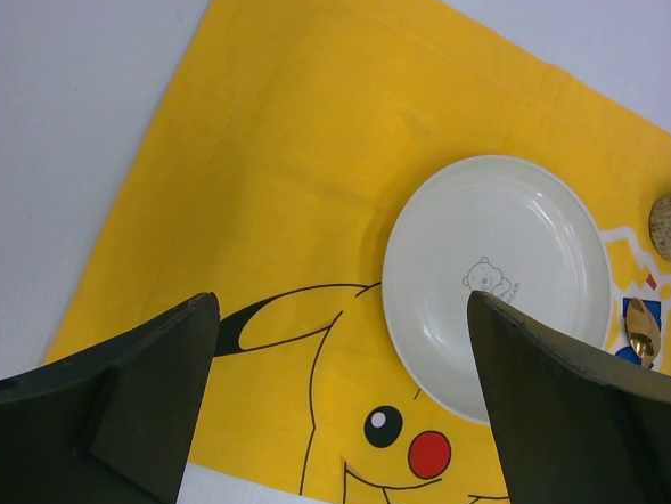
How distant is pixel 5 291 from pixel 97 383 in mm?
241

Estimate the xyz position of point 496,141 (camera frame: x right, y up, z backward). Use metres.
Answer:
(0.132, 0.090, -0.362)

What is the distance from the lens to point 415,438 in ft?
1.063

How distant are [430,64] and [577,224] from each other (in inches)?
6.87

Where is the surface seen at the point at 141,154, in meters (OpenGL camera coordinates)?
(-0.126, 0.064, -0.289)

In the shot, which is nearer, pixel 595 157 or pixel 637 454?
pixel 637 454

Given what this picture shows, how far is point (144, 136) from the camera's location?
0.291 metres

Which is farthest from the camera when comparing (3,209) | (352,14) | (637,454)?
(352,14)

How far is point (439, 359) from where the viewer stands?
1.073 ft

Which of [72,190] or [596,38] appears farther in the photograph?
[596,38]

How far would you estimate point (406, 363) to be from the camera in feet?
0.982

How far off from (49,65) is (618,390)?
13.38 inches

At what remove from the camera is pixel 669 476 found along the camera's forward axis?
59 millimetres

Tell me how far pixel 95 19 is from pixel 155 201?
0.126 m

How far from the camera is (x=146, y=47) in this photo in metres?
0.296

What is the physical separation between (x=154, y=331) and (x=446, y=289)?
26.2 cm

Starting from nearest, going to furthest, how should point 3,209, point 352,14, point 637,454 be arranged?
point 637,454 < point 3,209 < point 352,14

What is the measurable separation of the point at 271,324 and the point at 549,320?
224 mm

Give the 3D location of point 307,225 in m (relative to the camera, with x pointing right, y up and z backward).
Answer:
(-0.020, 0.019, -0.315)

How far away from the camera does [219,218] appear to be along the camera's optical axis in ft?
0.981

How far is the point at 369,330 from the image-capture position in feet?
1.052

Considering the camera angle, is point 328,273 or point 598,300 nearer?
point 328,273

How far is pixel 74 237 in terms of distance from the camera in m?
0.276
